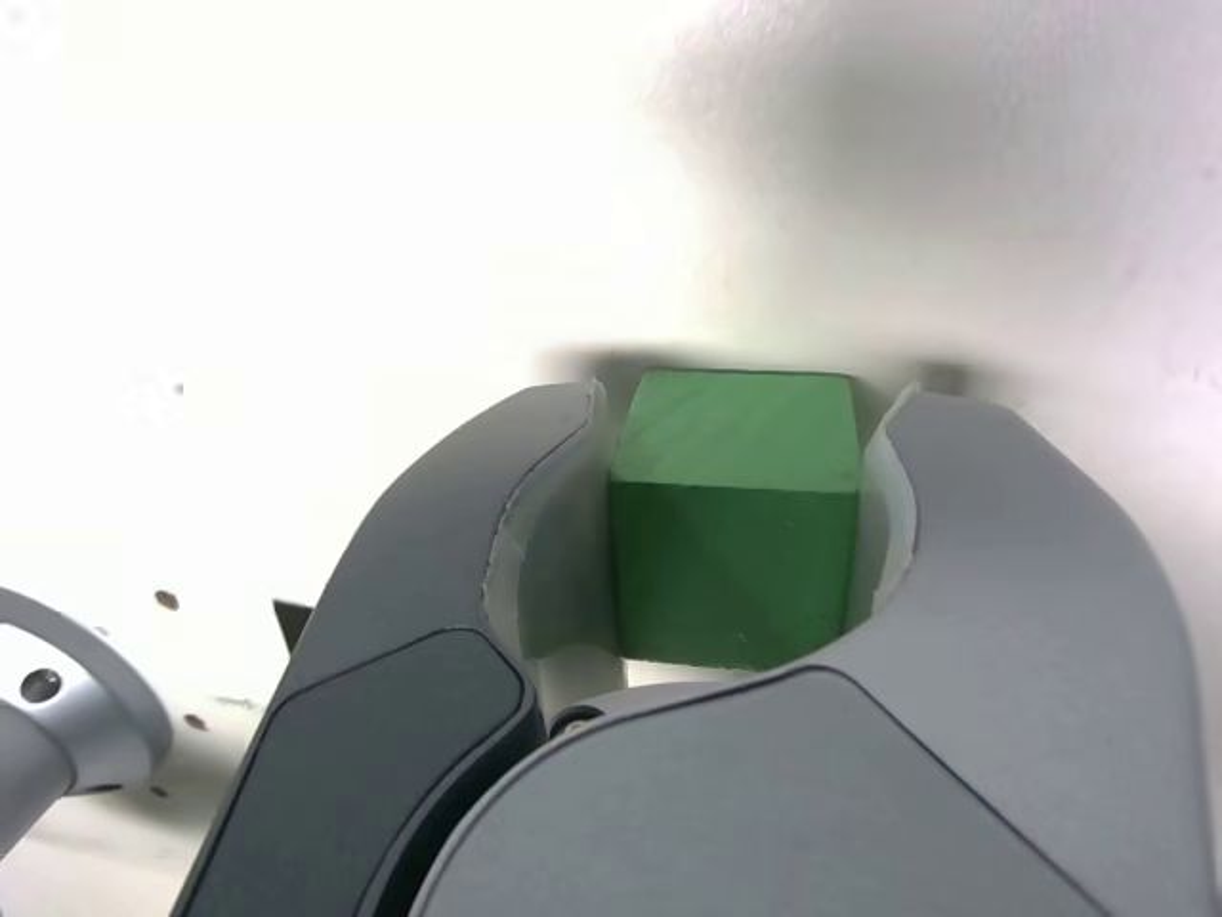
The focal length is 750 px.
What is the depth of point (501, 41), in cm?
12.6
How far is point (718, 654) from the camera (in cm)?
12.5
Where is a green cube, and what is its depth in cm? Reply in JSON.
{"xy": [736, 467], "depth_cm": 11.6}
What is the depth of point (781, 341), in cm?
14.4
